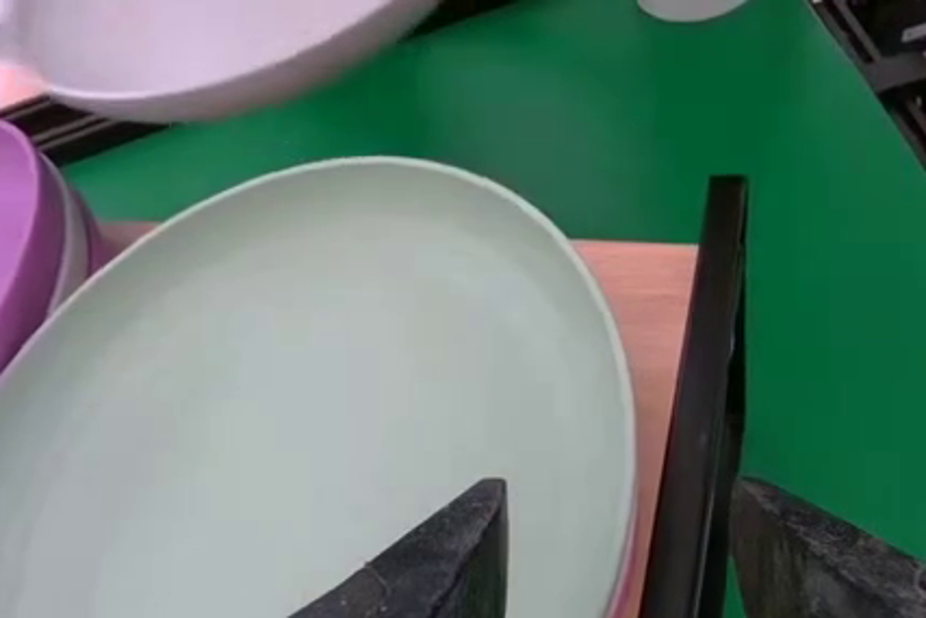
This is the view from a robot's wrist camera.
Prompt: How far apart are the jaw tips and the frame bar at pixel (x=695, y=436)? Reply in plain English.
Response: Distance from the claw tips to the frame bar at pixel (x=695, y=436) is estimated at 6.7 centimetres.

